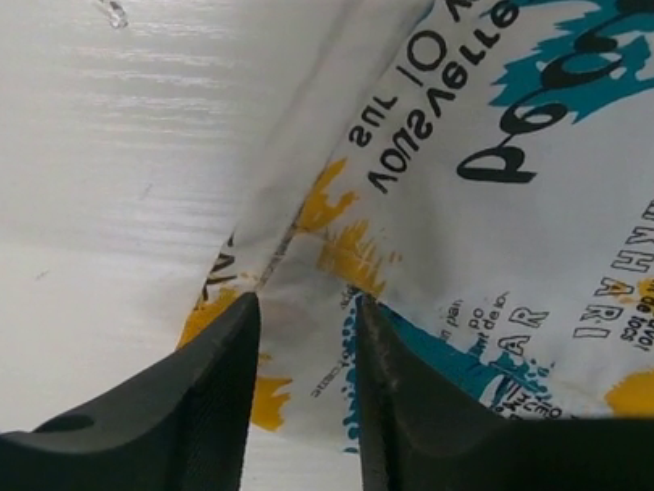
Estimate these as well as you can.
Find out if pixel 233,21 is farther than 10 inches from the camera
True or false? false
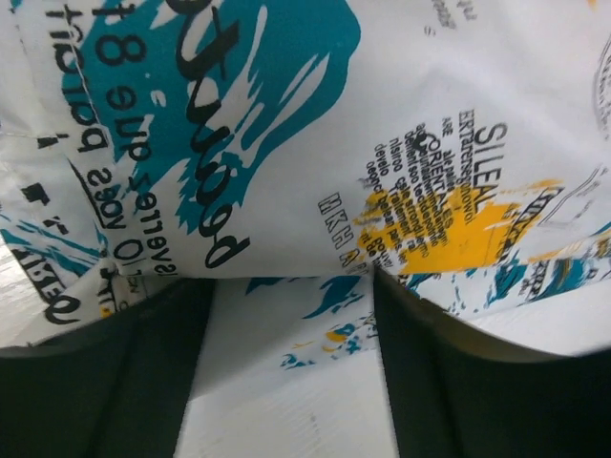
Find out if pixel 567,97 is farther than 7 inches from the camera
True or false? false
